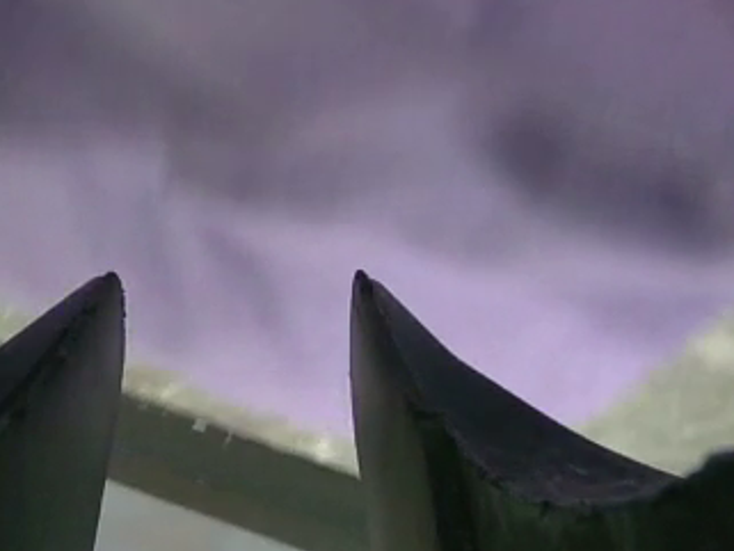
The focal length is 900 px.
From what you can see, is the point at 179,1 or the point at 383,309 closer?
the point at 383,309

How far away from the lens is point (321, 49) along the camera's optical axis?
0.15 m

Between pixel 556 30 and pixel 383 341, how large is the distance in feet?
0.22

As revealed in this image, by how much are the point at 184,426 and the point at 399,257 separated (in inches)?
9.26

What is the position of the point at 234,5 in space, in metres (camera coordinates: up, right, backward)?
(0.047, -0.023, -0.152)

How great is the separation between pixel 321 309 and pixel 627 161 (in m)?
0.08

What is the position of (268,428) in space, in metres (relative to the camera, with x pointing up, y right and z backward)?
(-0.063, -0.042, -0.380)

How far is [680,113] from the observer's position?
15.9cm

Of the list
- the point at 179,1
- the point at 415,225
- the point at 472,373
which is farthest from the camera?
the point at 415,225

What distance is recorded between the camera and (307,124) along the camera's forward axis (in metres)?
0.17

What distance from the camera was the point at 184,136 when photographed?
0.18 m

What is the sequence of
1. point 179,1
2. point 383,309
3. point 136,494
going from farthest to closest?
point 136,494 > point 179,1 > point 383,309

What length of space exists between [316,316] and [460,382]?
0.389ft

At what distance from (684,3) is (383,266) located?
0.08 metres

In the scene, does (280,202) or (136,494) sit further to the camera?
(136,494)

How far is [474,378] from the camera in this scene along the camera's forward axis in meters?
0.10

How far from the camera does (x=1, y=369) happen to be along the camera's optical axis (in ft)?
0.33

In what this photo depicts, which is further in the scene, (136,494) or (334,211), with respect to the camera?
(136,494)

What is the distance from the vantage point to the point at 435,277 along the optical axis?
19.5 centimetres

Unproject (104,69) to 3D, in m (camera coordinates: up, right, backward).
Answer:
(0.041, -0.052, -0.172)

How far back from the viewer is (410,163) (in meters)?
0.17

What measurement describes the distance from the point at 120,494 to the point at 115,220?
34.8 centimetres

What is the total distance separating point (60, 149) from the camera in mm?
194
